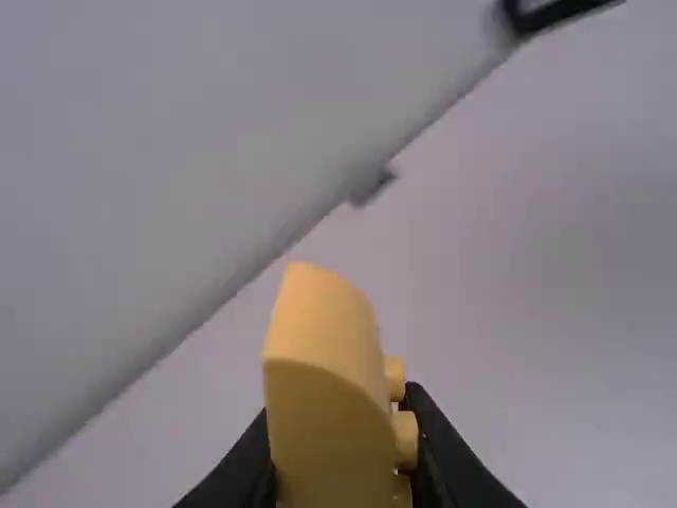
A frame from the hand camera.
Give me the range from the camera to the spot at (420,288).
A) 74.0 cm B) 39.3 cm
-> B) 39.3 cm
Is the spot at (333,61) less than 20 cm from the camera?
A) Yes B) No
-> B) No
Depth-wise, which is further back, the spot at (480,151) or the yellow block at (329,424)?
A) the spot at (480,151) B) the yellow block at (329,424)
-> A) the spot at (480,151)
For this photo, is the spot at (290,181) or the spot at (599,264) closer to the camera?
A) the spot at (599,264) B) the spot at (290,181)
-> A) the spot at (599,264)
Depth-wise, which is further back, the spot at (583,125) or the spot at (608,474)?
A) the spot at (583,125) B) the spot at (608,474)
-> A) the spot at (583,125)
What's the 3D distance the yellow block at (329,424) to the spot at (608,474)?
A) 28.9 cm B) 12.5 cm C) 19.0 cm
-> A) 28.9 cm
